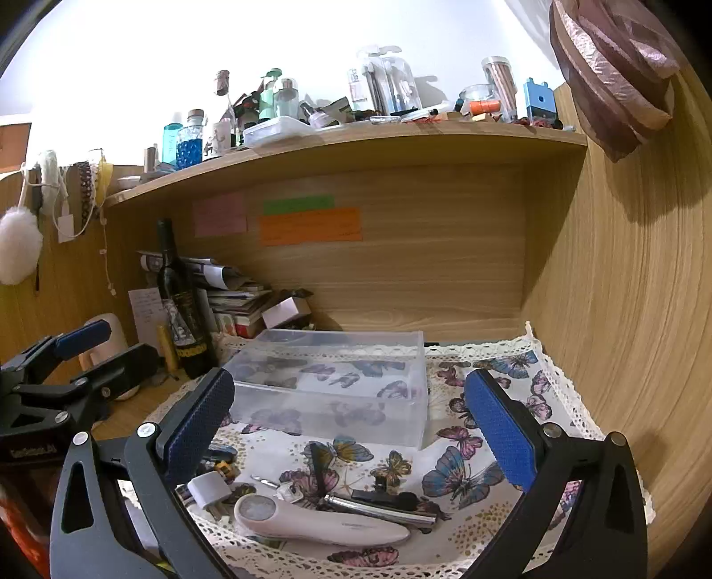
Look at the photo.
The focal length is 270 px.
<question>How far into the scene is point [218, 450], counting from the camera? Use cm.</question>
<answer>About 26.8 centimeters.</answer>
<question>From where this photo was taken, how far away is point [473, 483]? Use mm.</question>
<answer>About 207 millimeters.</answer>
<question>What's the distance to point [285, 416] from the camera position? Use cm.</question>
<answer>About 29.8 centimeters.</answer>
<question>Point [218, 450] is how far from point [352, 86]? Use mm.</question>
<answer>About 587 millimeters.</answer>
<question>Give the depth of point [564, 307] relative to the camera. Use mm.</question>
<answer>About 303 millimeters.</answer>
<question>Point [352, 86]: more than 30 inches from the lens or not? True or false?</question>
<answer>False.</answer>
